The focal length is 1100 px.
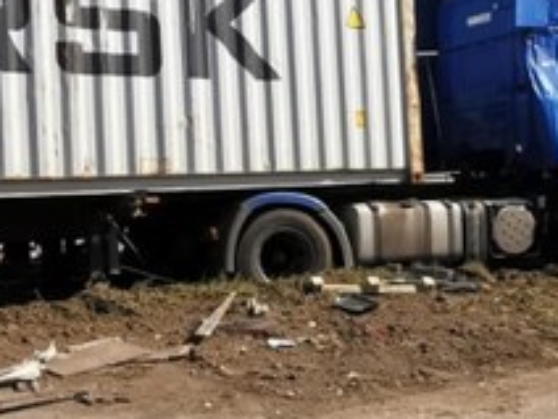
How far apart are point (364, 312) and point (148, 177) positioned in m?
2.10

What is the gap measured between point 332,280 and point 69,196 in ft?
7.56

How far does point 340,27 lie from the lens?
9.93 metres

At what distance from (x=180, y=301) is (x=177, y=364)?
158cm

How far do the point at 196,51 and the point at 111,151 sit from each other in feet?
3.64

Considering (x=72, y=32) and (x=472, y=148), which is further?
(x=472, y=148)

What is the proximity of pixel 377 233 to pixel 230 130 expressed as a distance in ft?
5.85

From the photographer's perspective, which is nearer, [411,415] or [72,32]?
[411,415]

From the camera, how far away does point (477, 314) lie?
8406mm

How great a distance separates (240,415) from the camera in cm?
600

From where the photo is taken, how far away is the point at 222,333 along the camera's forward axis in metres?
7.65

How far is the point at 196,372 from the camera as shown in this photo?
6847 millimetres

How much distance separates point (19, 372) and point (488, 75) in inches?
252

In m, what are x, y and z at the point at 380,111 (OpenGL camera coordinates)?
(0.94, 0.90, -10.15)

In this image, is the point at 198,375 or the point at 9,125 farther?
the point at 9,125

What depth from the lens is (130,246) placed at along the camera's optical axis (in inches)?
375

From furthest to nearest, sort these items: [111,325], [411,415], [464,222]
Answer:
[464,222] > [111,325] > [411,415]

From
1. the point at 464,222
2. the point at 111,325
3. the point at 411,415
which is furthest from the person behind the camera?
the point at 464,222

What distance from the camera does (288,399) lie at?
6.30m

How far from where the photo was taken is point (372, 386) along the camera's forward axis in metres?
6.57

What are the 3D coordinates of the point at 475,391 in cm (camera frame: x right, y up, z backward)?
(116, -107, -646)

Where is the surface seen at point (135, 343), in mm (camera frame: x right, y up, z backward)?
(-950, -894, -7508)

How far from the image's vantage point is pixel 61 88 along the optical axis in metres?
8.58
